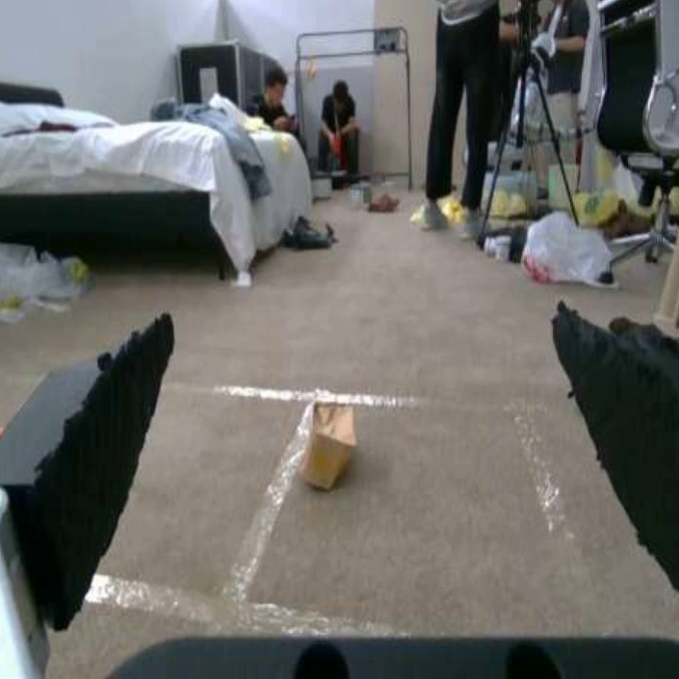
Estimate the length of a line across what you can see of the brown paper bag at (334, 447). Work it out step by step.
Real size ≈ 9.3 cm
Edges: (307, 443), (355, 450)
Size in the image = sqrt((355 - 307)^2 + (450 - 443)^2) = 49 px
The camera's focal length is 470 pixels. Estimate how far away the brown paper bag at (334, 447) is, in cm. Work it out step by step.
Distance = focal length * real size / size in the image = 470 * 9.3 / 49 = 89.2 cm
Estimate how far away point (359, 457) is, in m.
1.004
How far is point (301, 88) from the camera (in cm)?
591.8
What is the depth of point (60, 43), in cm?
369.1
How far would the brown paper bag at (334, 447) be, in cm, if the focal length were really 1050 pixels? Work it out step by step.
Distance = focal length * real size / size in the image = 1050 * 9.3 / 49 = 199.3 cm
